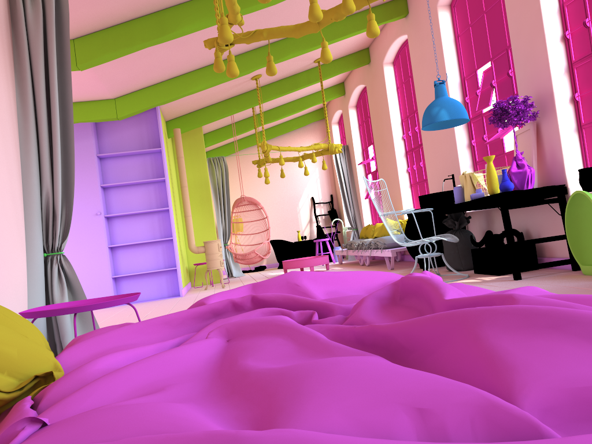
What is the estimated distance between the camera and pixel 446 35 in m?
6.94

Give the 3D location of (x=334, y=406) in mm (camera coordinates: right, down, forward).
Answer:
(52, 243, 696)

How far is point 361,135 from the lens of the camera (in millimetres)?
11757

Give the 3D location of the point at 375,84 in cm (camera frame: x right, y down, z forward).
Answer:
(151, -273, 975)

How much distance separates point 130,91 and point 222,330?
6572 mm

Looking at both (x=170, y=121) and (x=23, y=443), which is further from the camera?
(x=170, y=121)

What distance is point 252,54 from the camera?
747 cm

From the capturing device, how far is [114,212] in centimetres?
808

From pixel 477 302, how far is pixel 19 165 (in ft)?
10.4

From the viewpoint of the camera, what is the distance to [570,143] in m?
4.87

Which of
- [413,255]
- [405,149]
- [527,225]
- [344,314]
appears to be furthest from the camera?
[405,149]

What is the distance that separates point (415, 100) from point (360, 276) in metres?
7.01

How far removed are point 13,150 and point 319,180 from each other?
36.0 feet

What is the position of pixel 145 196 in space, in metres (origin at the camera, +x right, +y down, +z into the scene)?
(-2.40, -0.49, 8.16)

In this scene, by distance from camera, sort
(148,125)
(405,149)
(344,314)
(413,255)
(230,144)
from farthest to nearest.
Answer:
(230,144) > (405,149) > (148,125) > (413,255) > (344,314)

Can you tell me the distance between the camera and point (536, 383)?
2.51ft

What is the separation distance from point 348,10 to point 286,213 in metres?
10.2

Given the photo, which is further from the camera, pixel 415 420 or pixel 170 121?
pixel 170 121

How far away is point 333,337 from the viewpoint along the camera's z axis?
4.07 ft

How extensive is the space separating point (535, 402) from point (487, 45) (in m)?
6.36

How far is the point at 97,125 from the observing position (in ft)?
26.6

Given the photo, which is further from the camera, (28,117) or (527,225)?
(527,225)

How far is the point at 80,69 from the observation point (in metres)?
5.24
